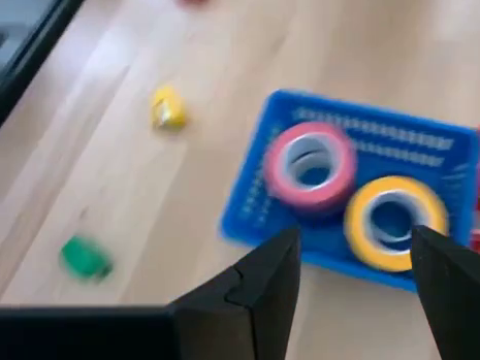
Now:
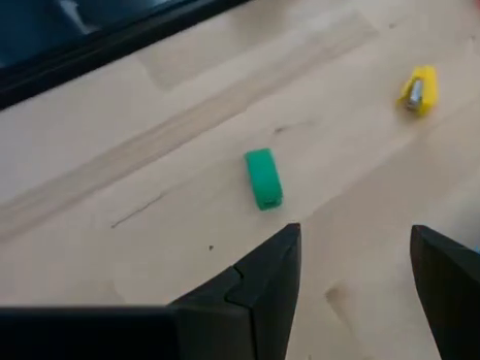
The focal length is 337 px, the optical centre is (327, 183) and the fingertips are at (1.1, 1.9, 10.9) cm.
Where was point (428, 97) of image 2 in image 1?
[174, 109]
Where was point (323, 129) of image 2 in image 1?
[116, 187]
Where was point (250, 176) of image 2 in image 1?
[72, 264]
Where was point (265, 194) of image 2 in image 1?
[93, 271]
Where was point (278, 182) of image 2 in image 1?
[99, 256]
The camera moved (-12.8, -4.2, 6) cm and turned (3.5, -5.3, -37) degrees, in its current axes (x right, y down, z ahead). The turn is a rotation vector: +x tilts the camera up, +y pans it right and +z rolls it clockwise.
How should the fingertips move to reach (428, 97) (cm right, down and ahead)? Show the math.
In image 1: (174, 109)
Lens distortion: small
Without the rotation = (174, 109) rotated by (-3.5, 5.3, 37) degrees = (275, 67)
Parallax in x = 275 − 428 = -153 px
Pixels from centre = 275 − 327 = -52 px
Depth = (focal length × move right − pixels from centre × move ahead) ÷ parallax = (337 × (-12.8) − (-52) × 6) ÷ (-153) = (-4313.6 − (-312)) ÷ (-153) = -4001.6 ÷ (-153) = 26.2 cm
Right of the camera = (x − centre x) × depth ÷ focal length = (428 − 327) × 26.2 ÷ 337 = 7.9 cm
Down from the camera = (y − centre y) × depth ÷ focal length = (97 − 183) × 26.2 ÷ 337 = -6.7 cm
Offset = (right, down, depth) − fingertips = (7.9, -6.7, 26.2) − (1.1, 1.9, 10.9) = (6.8, -8.6, 15.3) cm
Between the fingers? no
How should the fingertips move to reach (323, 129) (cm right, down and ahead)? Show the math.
In image 1: (116, 187)
Lens distortion: small
Without the rotation = (116, 187) rotated by (-3.5, 5.3, 37) degrees = (188, 94)
Parallax in x = 188 − 323 = -135 px
Pixels from centre = 188 − 327 = -139 px
Depth = (focal length × move right − pixels from centre × move ahead) ÷ parallax = (337 × (-12.8) − (-139) × 6) ÷ (-135) = (-4313.6 − (-834)) ÷ (-135) = -3479.6 ÷ (-135) = 25.8 cm
Right of the camera = (x − centre x) × depth ÷ focal length = (323 − 327) × 25.8 ÷ 337 = -0.3 cm
Down from the camera = (y − centre y) × depth ÷ focal length = (129 − 183) × 25.8 ÷ 337 = -4.1 cm
Offset = (right, down, depth) − fingertips = (-0.3, -4.1, 25.8) − (1.1, 1.9, 10.9) = (-1.4, -6.0, 14.9) cm
Between the fingers? no
